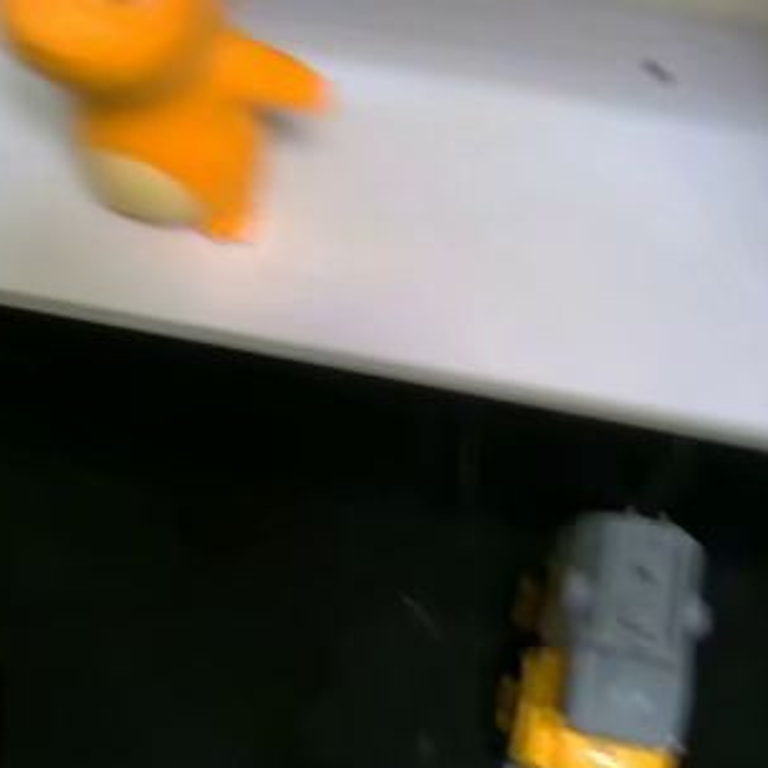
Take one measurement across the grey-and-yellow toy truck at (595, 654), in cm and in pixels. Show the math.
Real span: about 5.3 cm
Opposite edges: (536, 643), (692, 674)
Span in the image = sqrt((692 - 536)^2 + (674 - 643)^2) = 159 px
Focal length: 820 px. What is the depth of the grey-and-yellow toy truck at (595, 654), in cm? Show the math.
Distance = focal length * real span / span in the image = 820 * 5.3 / 159 = 27.3 cm
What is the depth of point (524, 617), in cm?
35.0
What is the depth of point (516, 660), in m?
0.343
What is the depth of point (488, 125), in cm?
32.2
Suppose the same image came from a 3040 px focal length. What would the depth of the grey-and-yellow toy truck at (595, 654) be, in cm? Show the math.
Distance = focal length * real span / span in the image = 3040 * 5.3 / 159 = 101.3 cm
